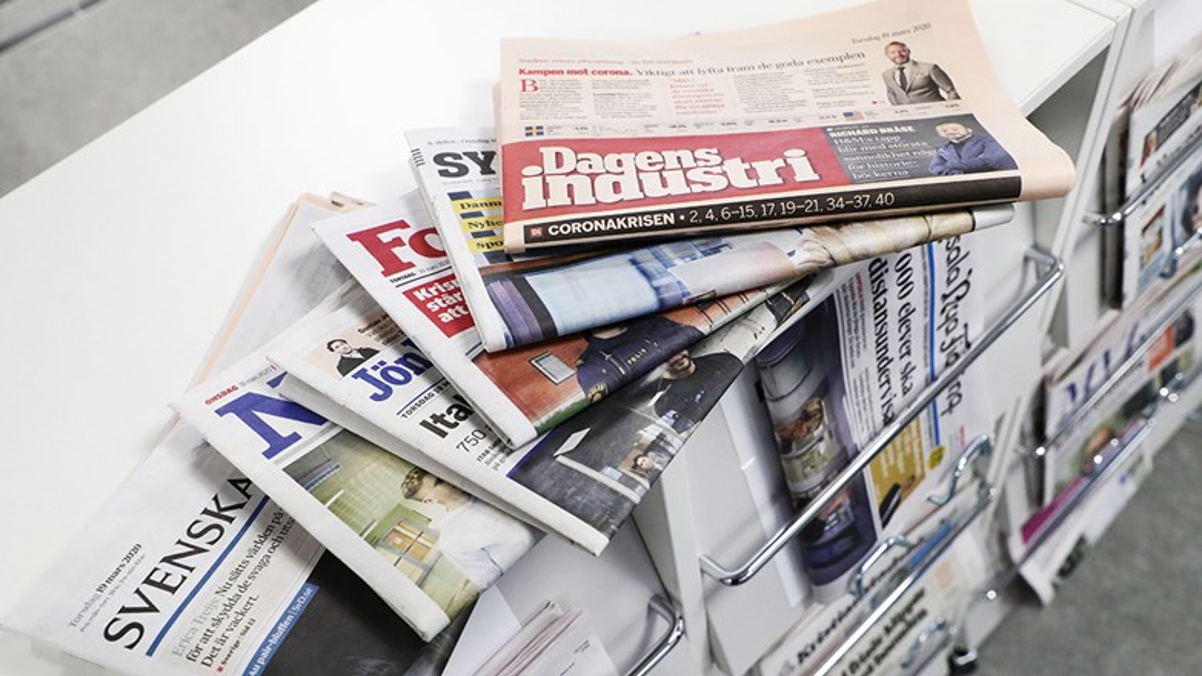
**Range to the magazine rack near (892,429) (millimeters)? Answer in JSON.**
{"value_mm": 961}

